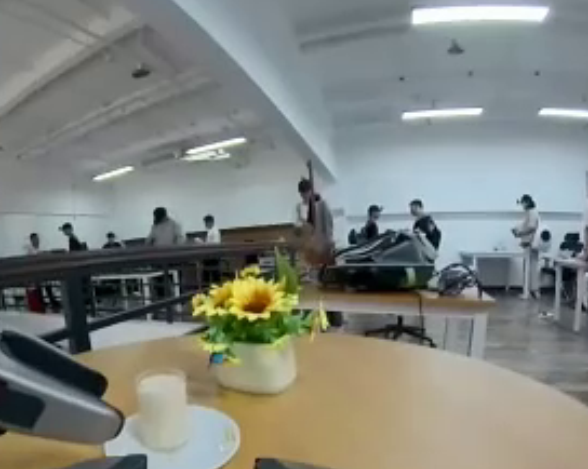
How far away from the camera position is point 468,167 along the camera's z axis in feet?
18.917

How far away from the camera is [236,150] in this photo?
620.1 centimetres

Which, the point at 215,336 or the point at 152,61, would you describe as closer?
the point at 215,336

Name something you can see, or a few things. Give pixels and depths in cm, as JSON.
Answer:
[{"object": "cup", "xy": [163, 407], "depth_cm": 28.4}]

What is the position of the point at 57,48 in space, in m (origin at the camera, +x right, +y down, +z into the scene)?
(-2.657, -2.440, 3.184)

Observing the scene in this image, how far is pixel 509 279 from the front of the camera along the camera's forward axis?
5654mm

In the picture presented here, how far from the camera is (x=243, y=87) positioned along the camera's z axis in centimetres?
239.6

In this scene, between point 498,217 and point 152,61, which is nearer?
point 152,61

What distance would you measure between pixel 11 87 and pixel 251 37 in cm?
379.2

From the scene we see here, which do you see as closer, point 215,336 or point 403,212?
point 215,336

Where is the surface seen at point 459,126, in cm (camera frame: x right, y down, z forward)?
(292.3, -193.6, 581.9)

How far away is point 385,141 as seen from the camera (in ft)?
20.072

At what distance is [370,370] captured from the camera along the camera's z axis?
0.546 m

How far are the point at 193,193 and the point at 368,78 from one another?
11.961 feet

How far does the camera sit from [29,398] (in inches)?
4.73

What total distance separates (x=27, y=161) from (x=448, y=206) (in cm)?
784.6

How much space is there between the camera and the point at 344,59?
4492mm

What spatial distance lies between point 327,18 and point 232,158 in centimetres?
315.7
